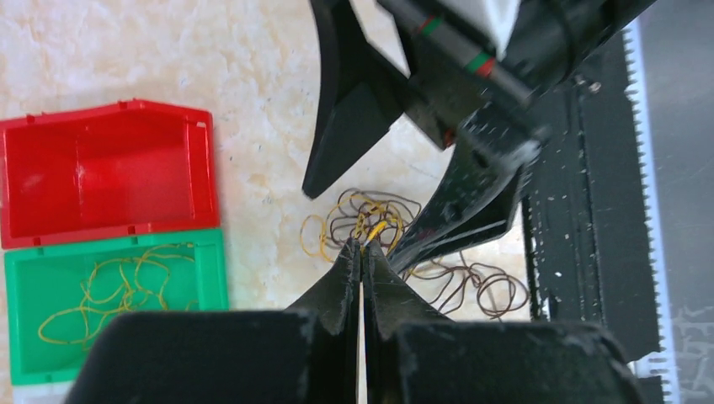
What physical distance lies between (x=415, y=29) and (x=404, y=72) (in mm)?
57

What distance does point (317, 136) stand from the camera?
201 mm

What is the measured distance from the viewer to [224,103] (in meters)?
0.400

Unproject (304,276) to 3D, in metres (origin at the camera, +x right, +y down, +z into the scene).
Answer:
(-0.062, 0.079, 0.388)

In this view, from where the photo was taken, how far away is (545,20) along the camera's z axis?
0.140 metres

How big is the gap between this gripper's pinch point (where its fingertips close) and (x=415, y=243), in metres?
0.028

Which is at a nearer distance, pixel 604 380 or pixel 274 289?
pixel 604 380

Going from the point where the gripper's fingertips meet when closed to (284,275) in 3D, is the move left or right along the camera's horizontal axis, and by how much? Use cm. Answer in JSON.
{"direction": "left", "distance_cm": 8.4}

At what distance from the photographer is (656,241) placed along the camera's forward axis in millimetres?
366

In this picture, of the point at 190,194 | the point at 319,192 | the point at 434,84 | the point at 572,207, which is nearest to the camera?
the point at 434,84

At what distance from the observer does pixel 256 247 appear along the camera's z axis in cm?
39.2

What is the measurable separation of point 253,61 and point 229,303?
26.5 centimetres

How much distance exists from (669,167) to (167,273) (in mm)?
536

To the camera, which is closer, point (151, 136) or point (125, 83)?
point (151, 136)

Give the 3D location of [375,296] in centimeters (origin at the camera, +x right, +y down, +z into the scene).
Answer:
(0.3, 2.3, 8.7)

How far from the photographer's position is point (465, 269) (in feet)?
1.241

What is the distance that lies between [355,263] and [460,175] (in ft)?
0.163

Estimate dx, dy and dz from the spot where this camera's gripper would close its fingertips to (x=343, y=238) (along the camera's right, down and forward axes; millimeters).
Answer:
(-21, 20, 239)

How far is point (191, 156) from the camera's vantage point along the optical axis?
35.4 cm

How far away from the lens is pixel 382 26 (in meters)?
0.392

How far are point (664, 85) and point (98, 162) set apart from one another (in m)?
0.614

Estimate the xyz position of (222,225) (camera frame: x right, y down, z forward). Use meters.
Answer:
(-0.153, 0.026, 0.395)

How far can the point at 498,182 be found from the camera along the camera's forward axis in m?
0.114

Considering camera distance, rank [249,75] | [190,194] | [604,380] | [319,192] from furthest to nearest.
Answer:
[249,75], [190,194], [319,192], [604,380]

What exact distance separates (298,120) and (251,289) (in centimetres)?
19.0

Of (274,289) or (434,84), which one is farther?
(274,289)

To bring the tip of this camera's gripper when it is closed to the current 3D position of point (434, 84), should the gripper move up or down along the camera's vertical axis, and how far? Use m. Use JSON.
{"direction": "up", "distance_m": 0.066}
